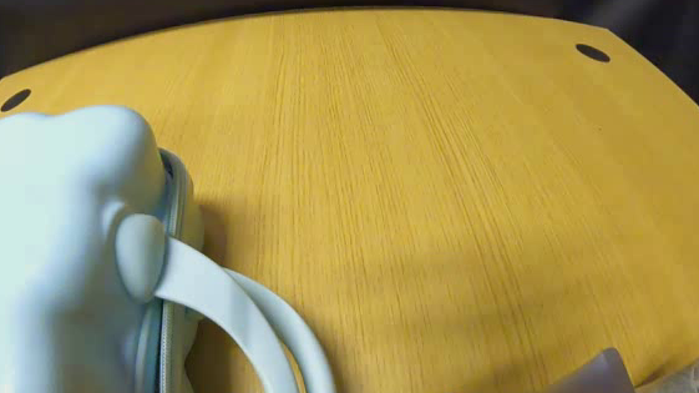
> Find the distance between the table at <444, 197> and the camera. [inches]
approx. 11.0 inches
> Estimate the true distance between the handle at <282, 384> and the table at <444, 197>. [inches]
approx. 7.5 inches
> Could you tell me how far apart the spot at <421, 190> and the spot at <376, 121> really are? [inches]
approx. 3.7 inches
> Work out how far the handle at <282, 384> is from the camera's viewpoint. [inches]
approx. 5.4 inches
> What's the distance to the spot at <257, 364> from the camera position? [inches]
approx. 5.5 inches
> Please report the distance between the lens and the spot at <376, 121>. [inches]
approx. 13.4 inches
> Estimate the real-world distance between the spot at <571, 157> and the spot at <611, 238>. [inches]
approx. 3.7 inches
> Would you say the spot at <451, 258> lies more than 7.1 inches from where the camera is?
yes
